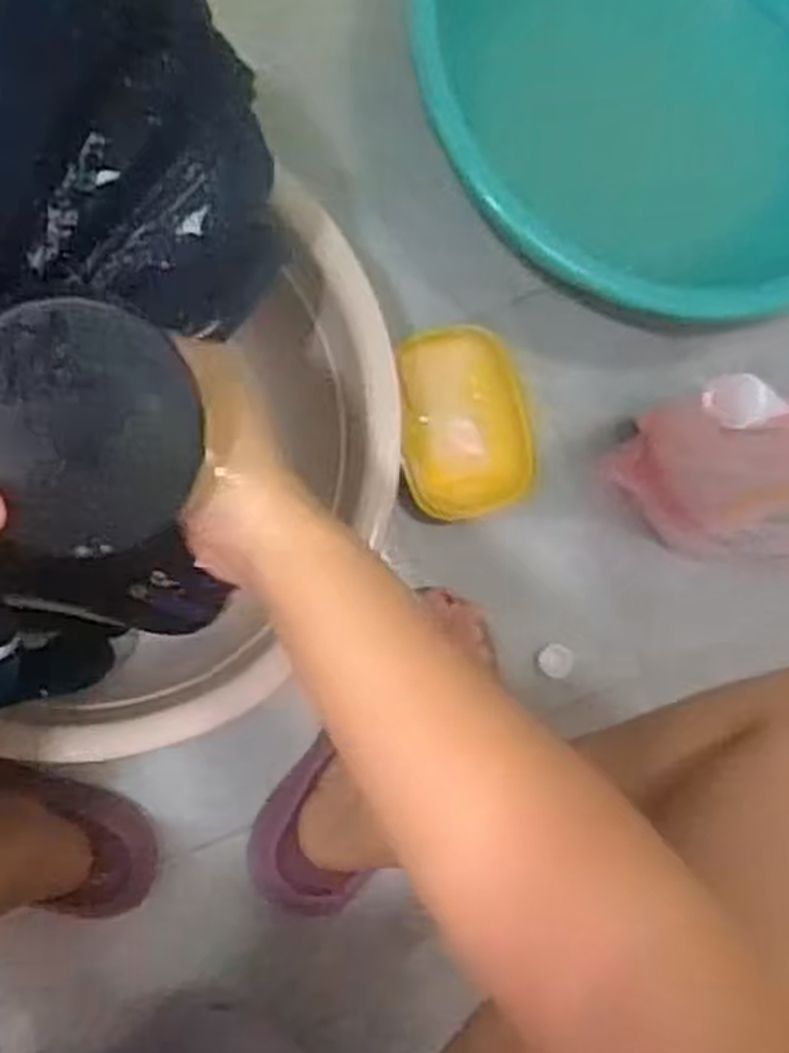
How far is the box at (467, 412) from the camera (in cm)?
74.4
